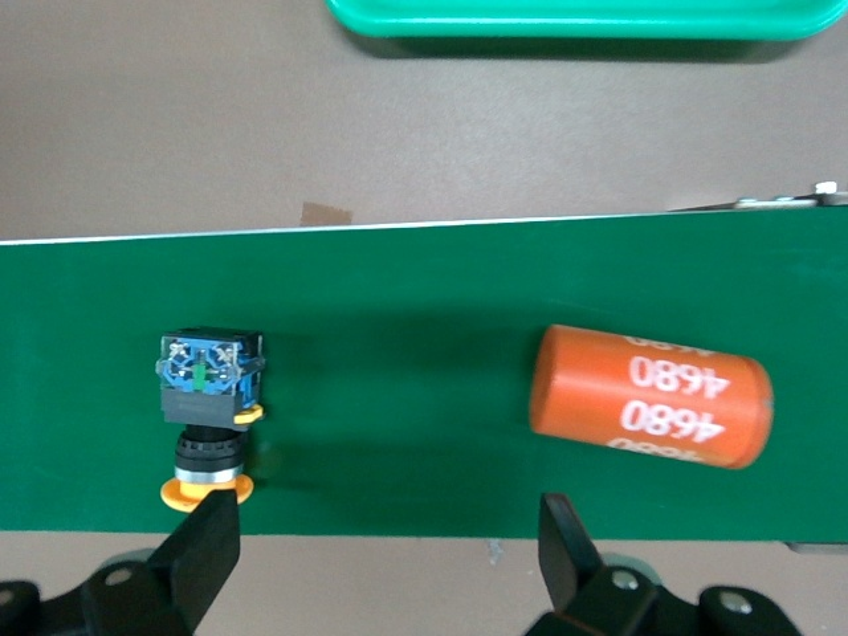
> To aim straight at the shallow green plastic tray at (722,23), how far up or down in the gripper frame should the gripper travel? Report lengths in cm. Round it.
up by 19 centimeters
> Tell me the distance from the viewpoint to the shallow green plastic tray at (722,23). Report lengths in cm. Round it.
24 centimeters
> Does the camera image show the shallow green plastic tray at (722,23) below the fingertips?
no
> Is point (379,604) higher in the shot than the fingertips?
no
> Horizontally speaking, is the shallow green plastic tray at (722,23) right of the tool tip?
yes
